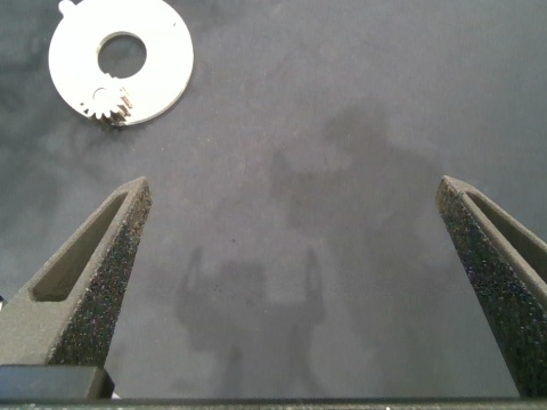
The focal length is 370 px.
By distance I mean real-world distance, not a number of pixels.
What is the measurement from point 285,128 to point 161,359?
0.245 metres

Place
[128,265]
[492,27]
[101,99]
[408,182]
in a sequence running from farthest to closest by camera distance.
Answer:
[492,27], [408,182], [101,99], [128,265]

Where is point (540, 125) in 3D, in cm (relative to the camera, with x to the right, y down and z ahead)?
(27.2, -8.1, 38.5)

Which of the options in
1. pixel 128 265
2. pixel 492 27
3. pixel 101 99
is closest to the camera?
pixel 128 265

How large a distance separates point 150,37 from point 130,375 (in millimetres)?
319

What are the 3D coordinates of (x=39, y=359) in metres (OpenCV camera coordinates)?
(-0.043, 0.028, 0.065)

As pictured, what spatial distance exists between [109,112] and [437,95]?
0.321 meters

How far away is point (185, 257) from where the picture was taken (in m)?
0.341

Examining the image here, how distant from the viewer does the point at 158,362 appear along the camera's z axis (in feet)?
1.075

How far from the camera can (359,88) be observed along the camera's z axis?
375mm

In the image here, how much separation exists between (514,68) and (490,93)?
40 mm

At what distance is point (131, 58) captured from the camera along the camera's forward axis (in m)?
0.361

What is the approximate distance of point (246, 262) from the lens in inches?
13.58

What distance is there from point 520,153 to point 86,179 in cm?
42.8

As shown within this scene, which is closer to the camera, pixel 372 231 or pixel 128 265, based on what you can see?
pixel 128 265

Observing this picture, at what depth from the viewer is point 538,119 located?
0.386 meters

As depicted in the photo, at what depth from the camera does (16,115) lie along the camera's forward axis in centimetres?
34.6

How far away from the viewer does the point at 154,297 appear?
334mm

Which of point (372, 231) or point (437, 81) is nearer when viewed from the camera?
point (372, 231)

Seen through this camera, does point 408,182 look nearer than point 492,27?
Yes

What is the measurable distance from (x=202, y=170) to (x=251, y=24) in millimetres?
159

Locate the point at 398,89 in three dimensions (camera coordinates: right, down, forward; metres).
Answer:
(0.126, -0.117, 0.378)

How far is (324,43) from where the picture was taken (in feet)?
1.242
